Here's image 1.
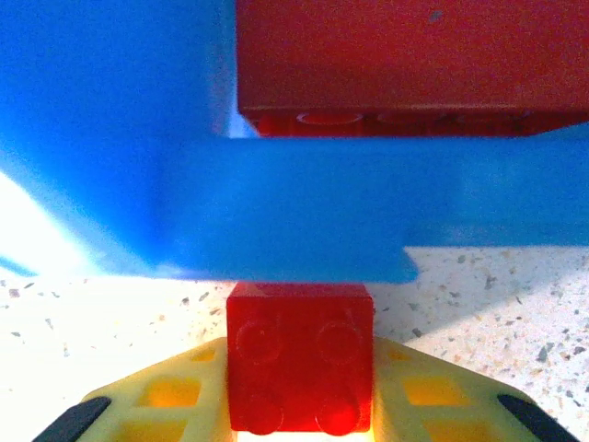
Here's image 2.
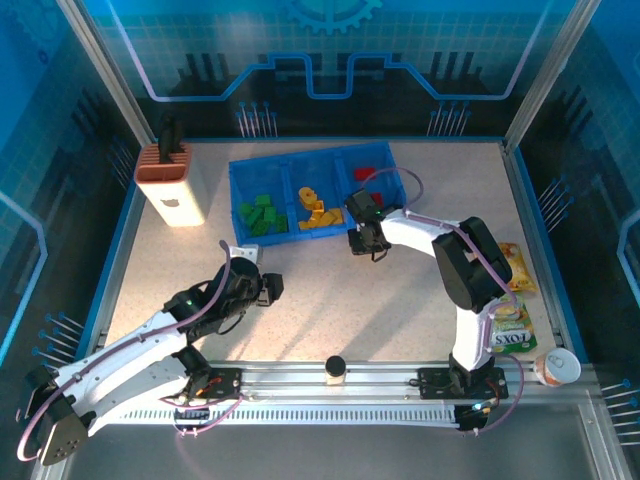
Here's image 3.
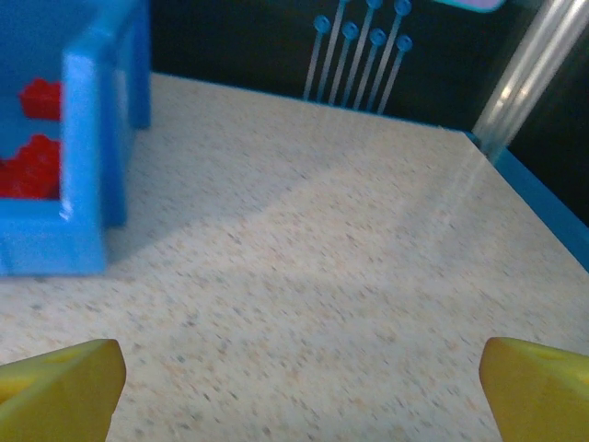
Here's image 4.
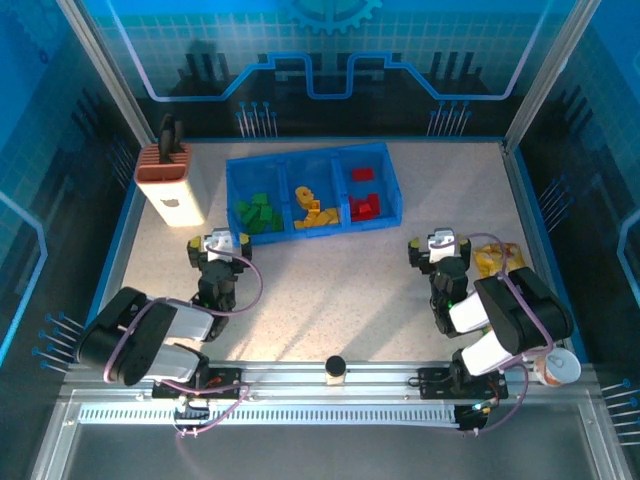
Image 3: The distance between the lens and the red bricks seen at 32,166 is 21.7 centimetres.
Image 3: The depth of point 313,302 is 21.5 centimetres.
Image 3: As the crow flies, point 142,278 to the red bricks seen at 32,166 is 10.0 centimetres.
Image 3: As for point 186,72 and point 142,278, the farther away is point 186,72.
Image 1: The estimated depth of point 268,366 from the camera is 7.4 centimetres.
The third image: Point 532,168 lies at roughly 47.6 centimetres from the camera.
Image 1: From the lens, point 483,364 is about 9.7 centimetres away.
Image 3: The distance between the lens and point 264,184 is 30.0 centimetres.
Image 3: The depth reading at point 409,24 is 45.2 centimetres.
